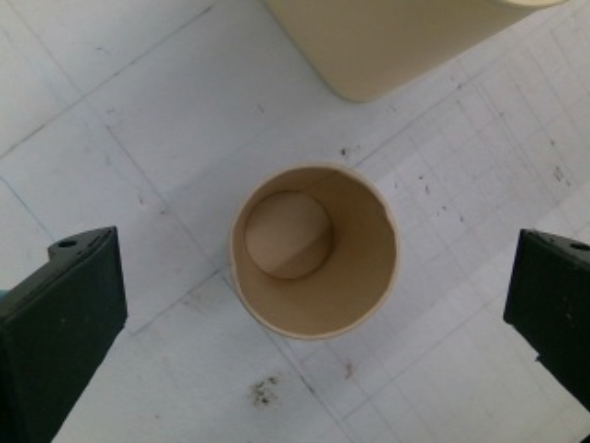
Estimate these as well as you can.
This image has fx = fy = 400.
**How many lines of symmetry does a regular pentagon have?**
A regular pentagon has five lines of symmetry.

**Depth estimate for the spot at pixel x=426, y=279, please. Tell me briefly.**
Relative to the camera, the spot at pixel x=426, y=279 sits at a depth of 25.8cm.

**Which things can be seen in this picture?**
A round tan cup, part of a cream-coloured container, two dark gripper fingers and a marked white surface are in view.

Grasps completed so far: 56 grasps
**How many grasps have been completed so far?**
56 grasps

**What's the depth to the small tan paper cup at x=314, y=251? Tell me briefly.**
In this image, the depth of the small tan paper cup at x=314, y=251 is roughly 24.5cm.

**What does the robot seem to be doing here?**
The open gripper seems to be lining up to grasp a tan cup.

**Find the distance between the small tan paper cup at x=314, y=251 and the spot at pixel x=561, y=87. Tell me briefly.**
Straight-line distance, the small tan paper cup at x=314, y=251 to the spot at pixel x=561, y=87: 19.5cm.

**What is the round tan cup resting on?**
A white surface with drawn lines

